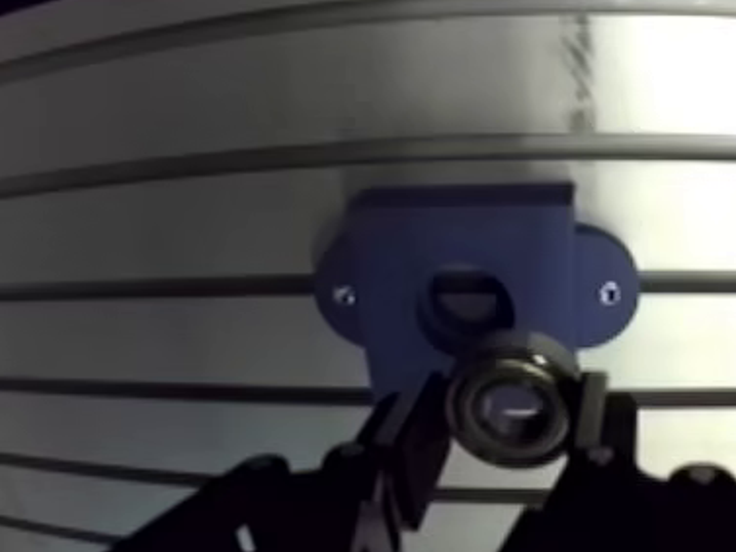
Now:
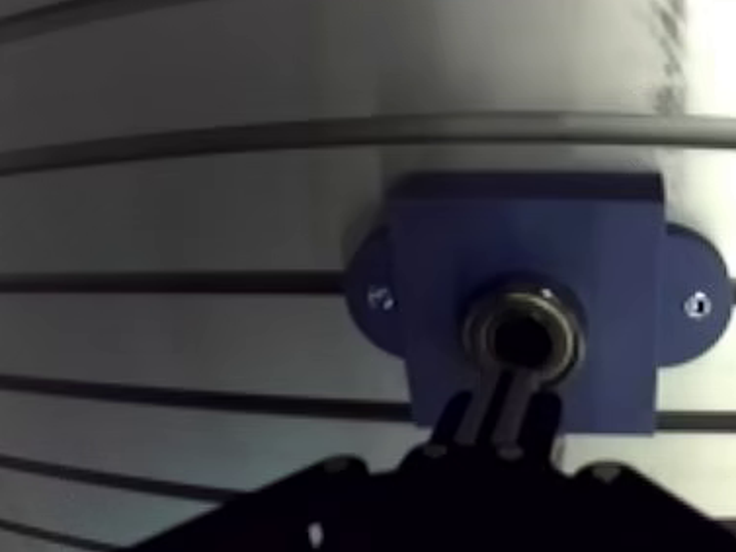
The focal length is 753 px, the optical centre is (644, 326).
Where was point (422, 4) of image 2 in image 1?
[373, 48]
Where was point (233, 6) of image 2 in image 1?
[215, 50]
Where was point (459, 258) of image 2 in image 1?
[407, 258]
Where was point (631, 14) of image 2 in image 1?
[547, 50]
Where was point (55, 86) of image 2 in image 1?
[61, 118]
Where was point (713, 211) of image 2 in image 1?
[622, 213]
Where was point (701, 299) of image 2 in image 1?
[612, 289]
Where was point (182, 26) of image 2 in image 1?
[172, 66]
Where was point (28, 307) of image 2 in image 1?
[34, 314]
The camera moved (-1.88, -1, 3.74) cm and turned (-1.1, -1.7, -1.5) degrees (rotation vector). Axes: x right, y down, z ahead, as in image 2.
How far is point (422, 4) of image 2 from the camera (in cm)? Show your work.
Same point in image 1: (373, 48)
Lens distortion: too large to triangulate
Depth by eye ≈ 18.7 cm
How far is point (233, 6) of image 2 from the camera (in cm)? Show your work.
Same point in image 1: (215, 50)
Lens distortion: too large to triangulate
Depth by eye ≈ 18.3 cm
